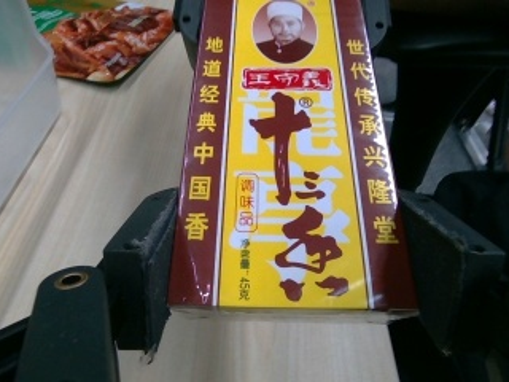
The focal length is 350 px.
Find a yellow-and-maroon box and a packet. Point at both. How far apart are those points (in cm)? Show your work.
Yellow-and-maroon box: pixel (290, 242), depth ≈ 7.8 cm
Packet: pixel (105, 35), depth ≈ 32.9 cm
Difference in the image plane ≈ 22.0 cm
Depth difference = 32.9 - 7.8 = 25.1 cm
Total distance = sqrt(difference in the image plane^2 + depth difference^2) = sqrt(22.0^2 + 25.1^2) = 33.4 cm
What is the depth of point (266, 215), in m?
0.08
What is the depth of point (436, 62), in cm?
30.2
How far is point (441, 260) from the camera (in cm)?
6.8
